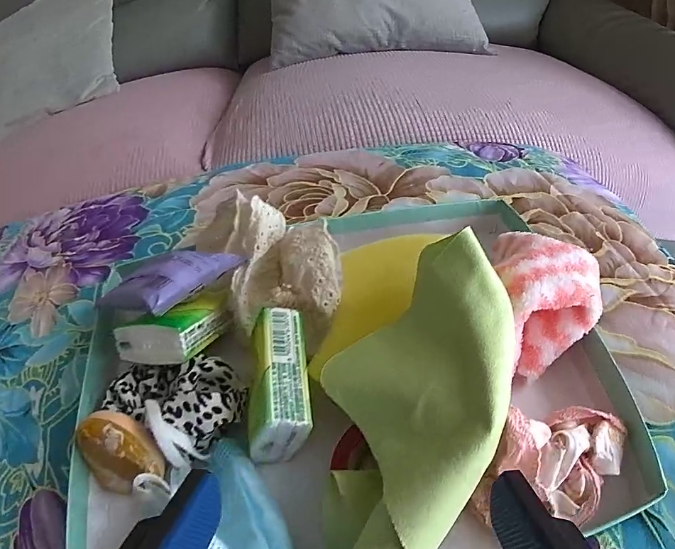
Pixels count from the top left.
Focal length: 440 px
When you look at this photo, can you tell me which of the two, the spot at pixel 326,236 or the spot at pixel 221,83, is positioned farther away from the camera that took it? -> That would be the spot at pixel 221,83.
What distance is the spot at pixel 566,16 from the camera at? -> That's 818 mm.
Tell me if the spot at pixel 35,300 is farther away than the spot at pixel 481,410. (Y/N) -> Y
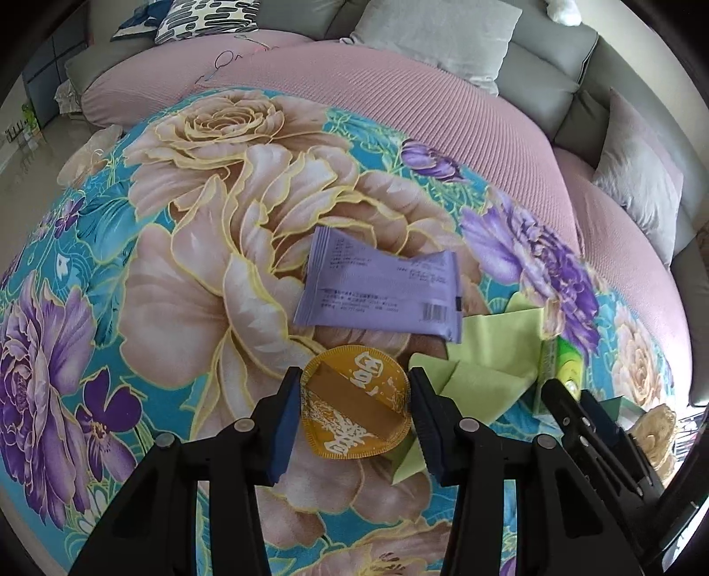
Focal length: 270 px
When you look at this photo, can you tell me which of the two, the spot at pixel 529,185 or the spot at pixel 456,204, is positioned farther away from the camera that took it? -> That would be the spot at pixel 529,185.
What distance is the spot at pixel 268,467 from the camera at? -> That's 62 mm.
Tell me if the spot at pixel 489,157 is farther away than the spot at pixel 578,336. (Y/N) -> Y
